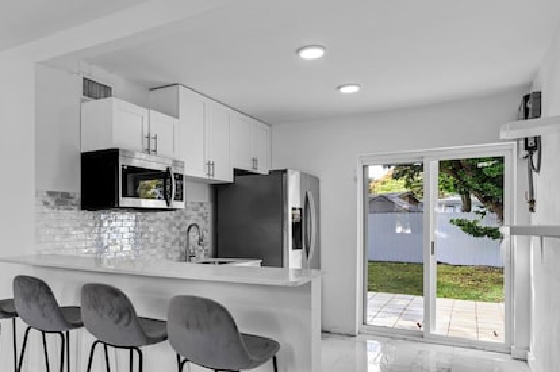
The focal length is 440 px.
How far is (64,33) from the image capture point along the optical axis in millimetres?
2678

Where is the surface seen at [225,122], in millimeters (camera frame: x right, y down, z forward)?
(-556, -627, 4425)

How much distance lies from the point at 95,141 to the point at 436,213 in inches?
137

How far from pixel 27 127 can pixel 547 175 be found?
3464 millimetres

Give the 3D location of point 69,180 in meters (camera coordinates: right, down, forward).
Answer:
(-1.50, -0.04, 3.01)

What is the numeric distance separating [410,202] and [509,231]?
246 cm

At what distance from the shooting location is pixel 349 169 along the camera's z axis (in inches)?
199

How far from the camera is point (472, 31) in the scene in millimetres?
2982

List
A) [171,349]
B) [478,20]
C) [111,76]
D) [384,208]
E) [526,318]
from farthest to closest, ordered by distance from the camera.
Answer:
[384,208]
[526,318]
[111,76]
[478,20]
[171,349]

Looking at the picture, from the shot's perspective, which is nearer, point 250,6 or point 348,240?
point 250,6

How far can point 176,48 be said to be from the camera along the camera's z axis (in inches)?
118

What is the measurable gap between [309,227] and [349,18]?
8.52 feet

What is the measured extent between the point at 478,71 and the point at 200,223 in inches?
110

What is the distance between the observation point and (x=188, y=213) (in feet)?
14.3

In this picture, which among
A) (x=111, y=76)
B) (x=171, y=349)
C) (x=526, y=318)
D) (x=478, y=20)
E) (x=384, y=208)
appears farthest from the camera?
(x=384, y=208)

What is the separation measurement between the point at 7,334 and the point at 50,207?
2.93 feet

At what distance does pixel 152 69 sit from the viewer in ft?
11.1

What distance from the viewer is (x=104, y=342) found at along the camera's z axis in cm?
188

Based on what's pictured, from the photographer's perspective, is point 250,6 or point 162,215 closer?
point 250,6

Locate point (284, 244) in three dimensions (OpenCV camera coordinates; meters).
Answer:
(0.04, 0.59, 4.45)

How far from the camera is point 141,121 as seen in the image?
10.8 ft

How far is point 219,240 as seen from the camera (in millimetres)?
4733

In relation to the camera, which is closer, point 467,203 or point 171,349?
point 171,349
